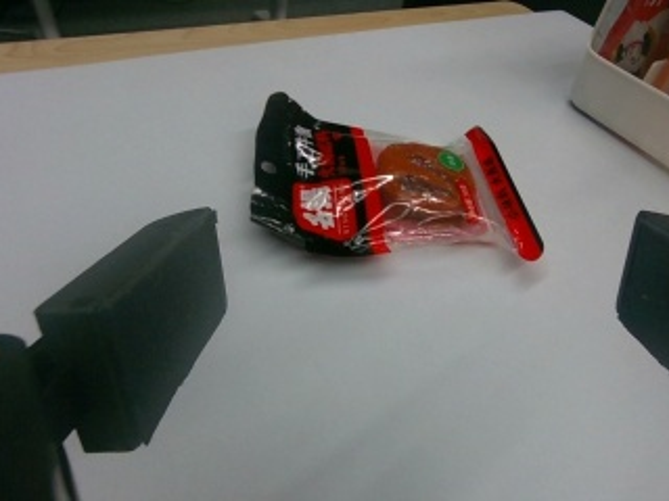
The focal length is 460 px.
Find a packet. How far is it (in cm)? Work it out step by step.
Location: (364, 193)
Opposite edges: (255, 165), (527, 213)
Apparent size = √((527 − 255)² + (213 − 165)²) = 276 px
Physical size ≈ 15.3 cm
Depth = focal length × physical size / apparent size = 460 × 15.3 / 276 = 25.5 cm
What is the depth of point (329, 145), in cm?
27.3
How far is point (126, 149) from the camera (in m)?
0.250
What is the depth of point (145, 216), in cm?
22.2
